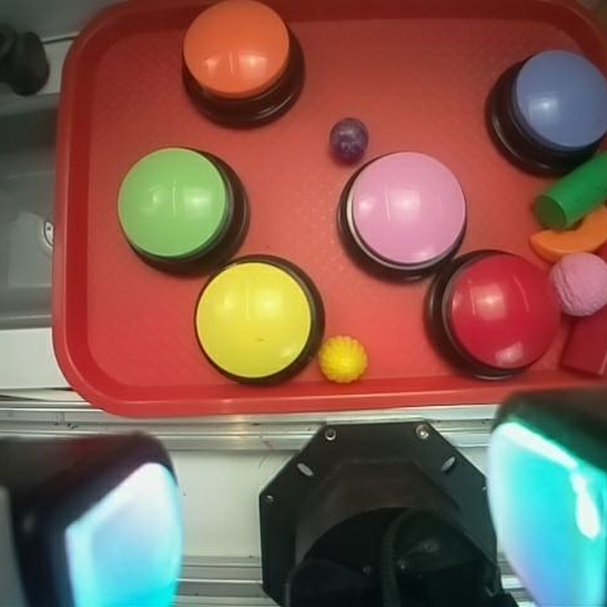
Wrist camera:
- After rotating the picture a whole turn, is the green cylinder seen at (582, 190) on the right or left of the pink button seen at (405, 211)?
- right
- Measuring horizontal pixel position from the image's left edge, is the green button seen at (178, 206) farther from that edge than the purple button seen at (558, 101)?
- no
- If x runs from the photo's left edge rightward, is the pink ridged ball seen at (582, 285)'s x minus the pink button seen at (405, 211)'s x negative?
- no
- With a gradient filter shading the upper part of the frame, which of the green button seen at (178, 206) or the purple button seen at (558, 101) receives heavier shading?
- the purple button
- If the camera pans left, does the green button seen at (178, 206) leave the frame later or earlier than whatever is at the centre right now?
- later
